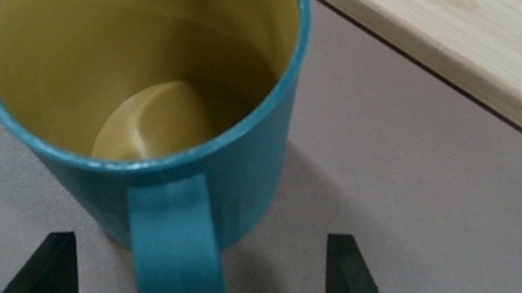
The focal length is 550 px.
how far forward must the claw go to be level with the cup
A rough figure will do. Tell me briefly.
Approximately 42mm.

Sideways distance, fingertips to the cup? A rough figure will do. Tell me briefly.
I'd say 23mm to the left.

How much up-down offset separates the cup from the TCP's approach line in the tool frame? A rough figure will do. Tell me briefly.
72mm up in the tool frame.

